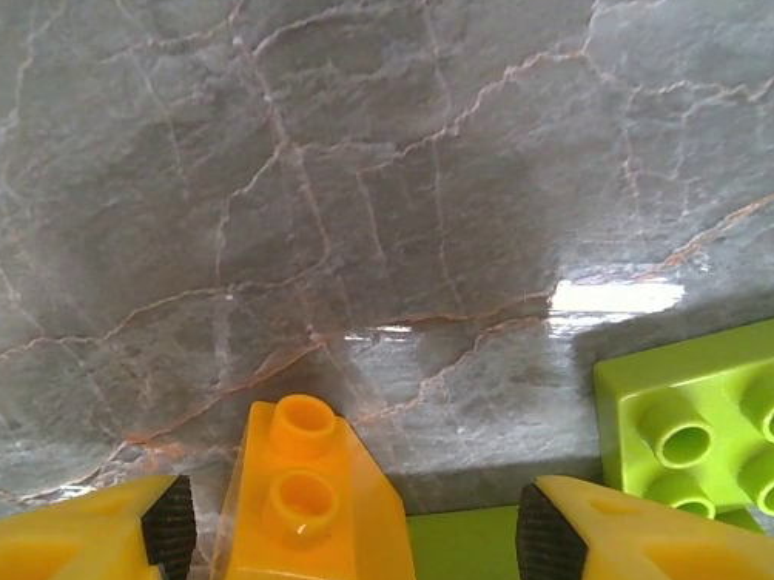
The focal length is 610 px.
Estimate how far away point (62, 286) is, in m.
0.089
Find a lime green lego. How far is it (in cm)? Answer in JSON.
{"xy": [728, 420], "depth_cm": 9.5}
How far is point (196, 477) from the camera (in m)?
0.107
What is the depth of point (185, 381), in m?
0.098
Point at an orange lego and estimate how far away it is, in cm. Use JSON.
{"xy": [313, 569], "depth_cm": 7.7}
